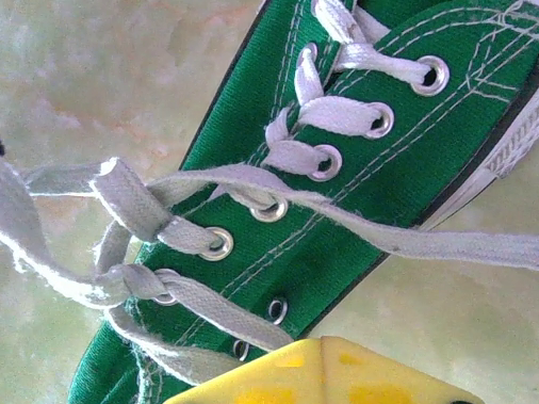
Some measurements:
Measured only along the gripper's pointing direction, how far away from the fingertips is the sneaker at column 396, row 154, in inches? 1.3 in
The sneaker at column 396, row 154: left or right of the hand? right
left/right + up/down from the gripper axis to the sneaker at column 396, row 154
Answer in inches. right 0.8 in, up 1.5 in
